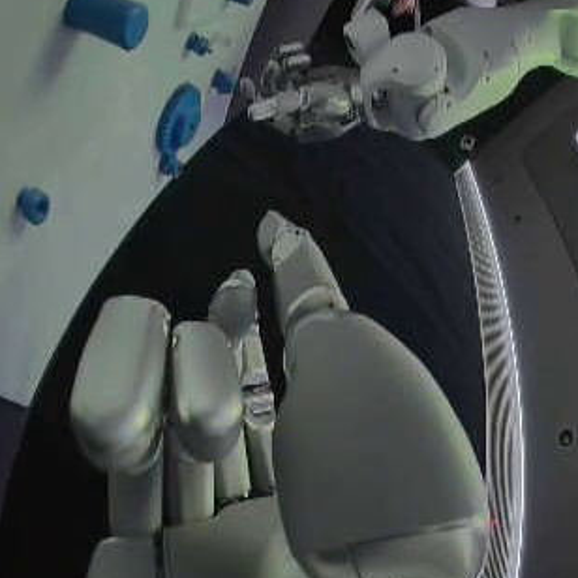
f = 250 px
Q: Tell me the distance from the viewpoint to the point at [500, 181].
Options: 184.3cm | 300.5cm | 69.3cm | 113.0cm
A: 184.3cm
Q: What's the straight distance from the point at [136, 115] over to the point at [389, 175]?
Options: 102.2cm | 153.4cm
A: 153.4cm
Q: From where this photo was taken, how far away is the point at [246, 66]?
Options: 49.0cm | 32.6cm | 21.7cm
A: 32.6cm
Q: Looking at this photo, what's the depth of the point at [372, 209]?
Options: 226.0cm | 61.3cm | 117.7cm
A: 117.7cm
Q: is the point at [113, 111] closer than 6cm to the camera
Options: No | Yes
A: No
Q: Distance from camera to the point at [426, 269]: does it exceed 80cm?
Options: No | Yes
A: Yes
